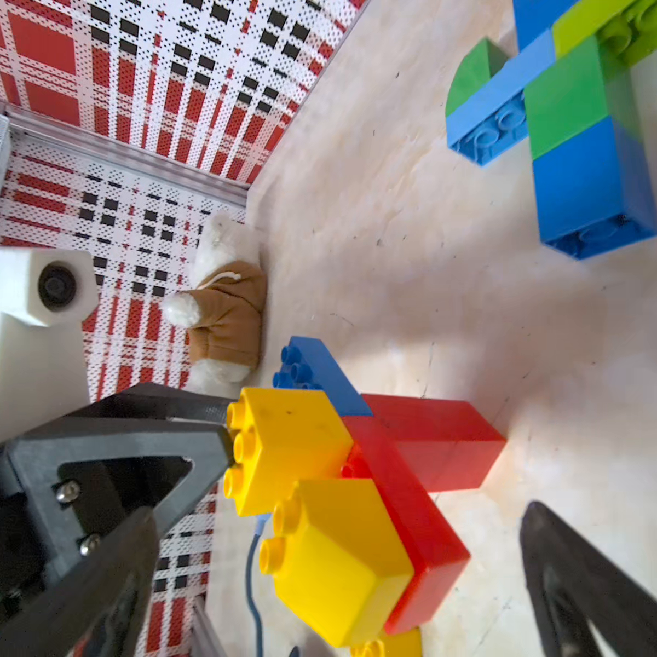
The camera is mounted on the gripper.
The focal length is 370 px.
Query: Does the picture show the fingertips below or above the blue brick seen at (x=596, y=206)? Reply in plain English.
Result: In the picture, the fingertips are below the blue brick seen at (x=596, y=206).
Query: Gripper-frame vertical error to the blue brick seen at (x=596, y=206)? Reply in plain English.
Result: A correction of 6.2 centimetres up.
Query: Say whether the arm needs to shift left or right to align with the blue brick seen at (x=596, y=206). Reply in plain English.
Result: Pretty sure it's right.
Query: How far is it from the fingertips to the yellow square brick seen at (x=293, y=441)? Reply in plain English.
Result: That's about 3.9 centimetres.
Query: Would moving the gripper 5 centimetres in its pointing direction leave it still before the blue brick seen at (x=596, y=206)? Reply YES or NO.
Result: YES
